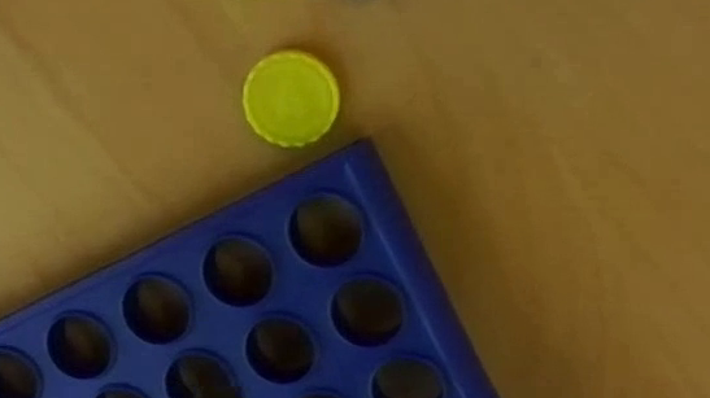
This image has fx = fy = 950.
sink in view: 0.
yellow disc position in the image: (290, 97)
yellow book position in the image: Yellow book not found.
